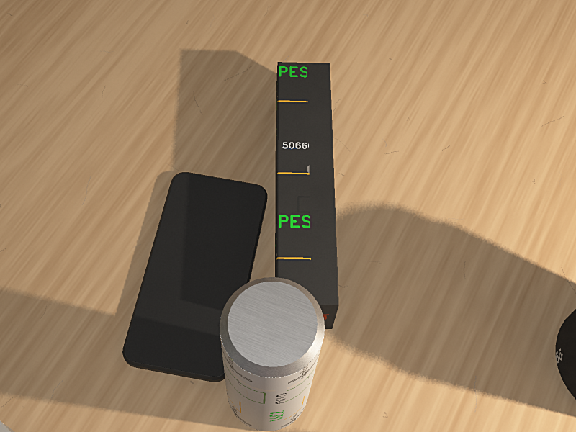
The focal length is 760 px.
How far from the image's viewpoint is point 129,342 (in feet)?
1.65

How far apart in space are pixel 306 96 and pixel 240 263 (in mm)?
130

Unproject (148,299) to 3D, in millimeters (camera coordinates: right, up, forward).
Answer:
(-95, -57, 517)

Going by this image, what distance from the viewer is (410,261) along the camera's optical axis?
0.55 meters

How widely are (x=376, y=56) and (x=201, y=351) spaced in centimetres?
28.8

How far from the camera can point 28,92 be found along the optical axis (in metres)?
0.60

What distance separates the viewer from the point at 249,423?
476 millimetres

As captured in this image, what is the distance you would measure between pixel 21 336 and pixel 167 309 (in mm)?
99

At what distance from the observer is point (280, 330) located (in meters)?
0.38

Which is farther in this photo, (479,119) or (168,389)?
(479,119)

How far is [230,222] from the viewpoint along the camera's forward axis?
0.55 meters

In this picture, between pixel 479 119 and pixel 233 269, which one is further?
pixel 479 119

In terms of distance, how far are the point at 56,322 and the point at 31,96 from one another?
0.19 meters

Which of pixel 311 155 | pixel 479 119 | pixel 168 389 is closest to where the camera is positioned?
pixel 168 389

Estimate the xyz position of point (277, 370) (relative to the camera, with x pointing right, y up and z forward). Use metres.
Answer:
(-0.005, -0.075, 0.372)

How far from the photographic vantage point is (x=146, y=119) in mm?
594

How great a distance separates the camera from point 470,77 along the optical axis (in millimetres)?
627

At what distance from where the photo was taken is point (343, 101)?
610 millimetres

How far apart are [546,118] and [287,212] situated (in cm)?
24.3

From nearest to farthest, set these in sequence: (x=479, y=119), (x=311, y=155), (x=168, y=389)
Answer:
(x=168, y=389) < (x=311, y=155) < (x=479, y=119)

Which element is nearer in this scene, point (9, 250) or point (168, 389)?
point (168, 389)

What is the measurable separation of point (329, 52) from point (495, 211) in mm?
189

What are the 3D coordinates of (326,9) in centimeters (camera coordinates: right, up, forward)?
(3.3, 17.7, 65.4)
